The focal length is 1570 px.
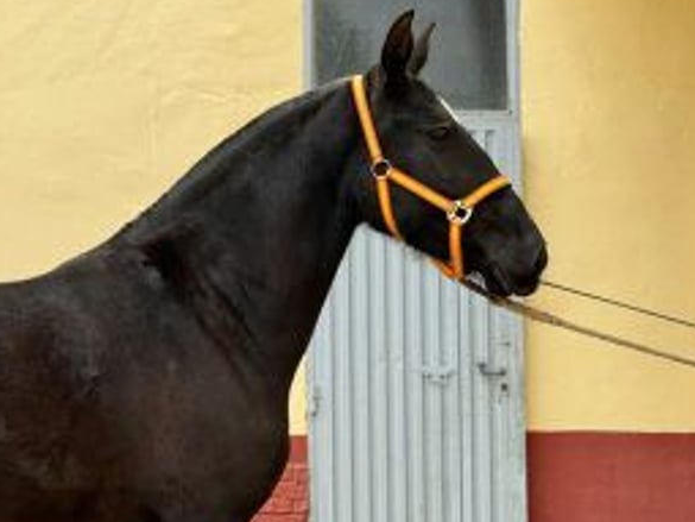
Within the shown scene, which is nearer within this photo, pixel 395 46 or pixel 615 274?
pixel 395 46

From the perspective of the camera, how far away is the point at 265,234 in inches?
144

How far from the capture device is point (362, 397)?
608cm

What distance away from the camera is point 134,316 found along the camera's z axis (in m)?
3.50

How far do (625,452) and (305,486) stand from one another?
1.28 meters

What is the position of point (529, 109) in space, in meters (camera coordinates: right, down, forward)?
(0.72, -0.60, 6.26)

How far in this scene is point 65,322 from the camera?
3429mm

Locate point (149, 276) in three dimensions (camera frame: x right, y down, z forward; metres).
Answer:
(-0.45, 0.04, 3.56)

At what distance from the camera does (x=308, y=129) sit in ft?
12.1

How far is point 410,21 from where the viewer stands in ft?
11.7

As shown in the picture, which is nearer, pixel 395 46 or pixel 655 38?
pixel 395 46

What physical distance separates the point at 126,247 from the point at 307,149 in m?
0.48

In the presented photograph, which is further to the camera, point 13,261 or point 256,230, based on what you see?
point 13,261

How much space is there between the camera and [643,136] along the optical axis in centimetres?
630

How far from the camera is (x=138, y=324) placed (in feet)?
11.5

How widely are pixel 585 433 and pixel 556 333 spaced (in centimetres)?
41

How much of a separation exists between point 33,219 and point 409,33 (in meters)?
2.78

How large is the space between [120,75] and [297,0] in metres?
0.76

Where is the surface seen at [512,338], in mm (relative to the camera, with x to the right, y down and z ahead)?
(644, 302, 6133)

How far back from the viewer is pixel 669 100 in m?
6.31

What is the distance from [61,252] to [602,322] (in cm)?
214
